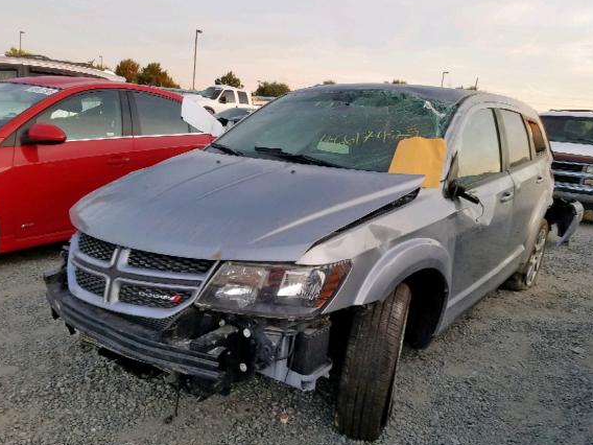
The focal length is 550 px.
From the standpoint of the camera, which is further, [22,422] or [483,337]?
[483,337]

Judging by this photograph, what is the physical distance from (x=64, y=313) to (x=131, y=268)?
477mm

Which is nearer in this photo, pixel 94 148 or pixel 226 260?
pixel 226 260

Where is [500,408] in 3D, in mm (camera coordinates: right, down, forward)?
(1103, 1008, 2976)

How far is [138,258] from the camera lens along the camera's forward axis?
2.29m

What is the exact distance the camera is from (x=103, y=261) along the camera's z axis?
2399 mm

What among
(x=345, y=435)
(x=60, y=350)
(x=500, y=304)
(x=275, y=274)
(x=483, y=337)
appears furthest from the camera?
(x=500, y=304)

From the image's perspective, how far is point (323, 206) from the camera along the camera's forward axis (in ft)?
7.87

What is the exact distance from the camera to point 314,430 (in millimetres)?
2619

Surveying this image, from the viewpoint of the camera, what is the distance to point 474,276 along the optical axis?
3366 mm

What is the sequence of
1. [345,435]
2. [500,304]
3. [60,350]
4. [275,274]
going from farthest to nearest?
1. [500,304]
2. [60,350]
3. [345,435]
4. [275,274]

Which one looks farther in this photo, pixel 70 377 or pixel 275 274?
pixel 70 377

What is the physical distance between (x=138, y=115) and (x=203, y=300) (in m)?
3.66

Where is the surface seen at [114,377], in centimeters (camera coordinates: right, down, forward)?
(-98, 84, 294)

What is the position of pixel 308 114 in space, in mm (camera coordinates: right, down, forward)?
(78, -706, 3586)

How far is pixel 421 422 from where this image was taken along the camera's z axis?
2768 mm

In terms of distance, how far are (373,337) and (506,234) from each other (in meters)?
1.85

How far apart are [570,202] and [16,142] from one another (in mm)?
4960

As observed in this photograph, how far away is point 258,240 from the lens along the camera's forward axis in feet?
7.11

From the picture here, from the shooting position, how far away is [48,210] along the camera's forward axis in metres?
4.49

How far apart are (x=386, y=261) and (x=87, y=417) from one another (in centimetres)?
160

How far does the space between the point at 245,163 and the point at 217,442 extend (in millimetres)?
1468

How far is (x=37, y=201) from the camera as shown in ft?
14.4
